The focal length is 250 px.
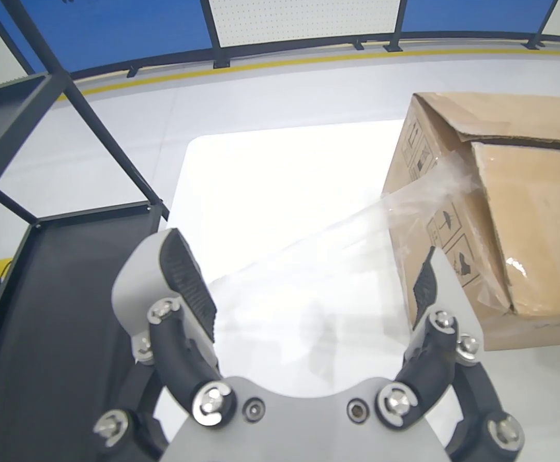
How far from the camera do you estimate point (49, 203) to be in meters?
1.23

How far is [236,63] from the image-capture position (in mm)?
1985

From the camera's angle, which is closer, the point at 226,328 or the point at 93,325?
the point at 226,328

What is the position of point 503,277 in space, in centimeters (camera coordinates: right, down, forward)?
(13.8, 2.9, 13.4)

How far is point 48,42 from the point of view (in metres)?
1.69

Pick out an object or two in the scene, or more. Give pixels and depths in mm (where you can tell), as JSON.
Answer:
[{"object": "black metal rack", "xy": [31, 180]}, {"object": "brown cardboard box", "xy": [534, 206], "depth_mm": 146}]

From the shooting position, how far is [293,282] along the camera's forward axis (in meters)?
0.32

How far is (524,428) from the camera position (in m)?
0.20

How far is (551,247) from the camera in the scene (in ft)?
0.44

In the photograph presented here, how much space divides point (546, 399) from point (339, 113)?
156.5cm

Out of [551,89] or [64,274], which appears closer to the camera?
[64,274]

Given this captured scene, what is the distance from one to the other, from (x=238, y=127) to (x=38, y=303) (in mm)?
1200

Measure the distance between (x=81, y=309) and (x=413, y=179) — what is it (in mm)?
686

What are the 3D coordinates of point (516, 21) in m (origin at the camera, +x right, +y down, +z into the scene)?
(2.059, -1.869, 1.773)

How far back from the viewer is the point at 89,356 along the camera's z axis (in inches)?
19.33

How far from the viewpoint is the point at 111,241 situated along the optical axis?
0.65 metres

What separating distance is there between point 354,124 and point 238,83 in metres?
1.59

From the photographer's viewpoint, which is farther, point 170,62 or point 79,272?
point 170,62
